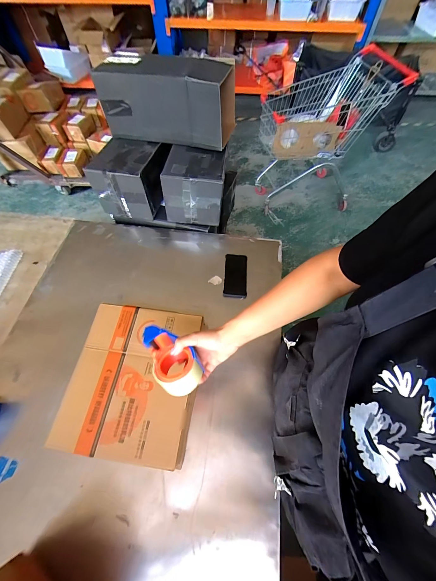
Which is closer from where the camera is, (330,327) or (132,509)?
(330,327)

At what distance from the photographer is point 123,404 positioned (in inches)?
22.78

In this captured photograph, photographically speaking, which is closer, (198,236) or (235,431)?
(235,431)

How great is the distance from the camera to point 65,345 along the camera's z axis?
764mm

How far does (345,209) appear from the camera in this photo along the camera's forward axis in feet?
7.867

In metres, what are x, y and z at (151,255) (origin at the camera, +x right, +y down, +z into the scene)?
(-0.231, -0.123, 0.854)

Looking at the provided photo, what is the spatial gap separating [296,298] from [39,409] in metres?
0.721

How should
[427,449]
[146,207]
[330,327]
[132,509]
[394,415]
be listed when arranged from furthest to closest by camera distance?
[146,207] → [132,509] → [330,327] → [394,415] → [427,449]

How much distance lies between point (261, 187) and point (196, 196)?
1.818 metres

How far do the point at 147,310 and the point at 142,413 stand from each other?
0.857 ft

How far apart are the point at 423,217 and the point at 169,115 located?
882 mm

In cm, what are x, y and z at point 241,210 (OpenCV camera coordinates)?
(22.5, -75.1, 230.5)

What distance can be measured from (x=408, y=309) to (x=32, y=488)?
2.619 feet

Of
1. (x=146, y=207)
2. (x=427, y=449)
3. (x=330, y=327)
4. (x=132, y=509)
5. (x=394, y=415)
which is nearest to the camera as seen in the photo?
(x=427, y=449)

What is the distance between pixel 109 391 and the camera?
1.950ft

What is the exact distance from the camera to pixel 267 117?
198.1 centimetres

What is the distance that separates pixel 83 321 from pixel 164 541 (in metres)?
0.609

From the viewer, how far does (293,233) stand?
84.09 inches

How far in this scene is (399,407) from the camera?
20.2 centimetres

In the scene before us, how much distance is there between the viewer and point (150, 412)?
0.574 meters

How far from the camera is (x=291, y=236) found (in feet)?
6.919

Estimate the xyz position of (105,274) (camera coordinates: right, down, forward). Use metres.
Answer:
(-0.380, -0.053, 0.829)
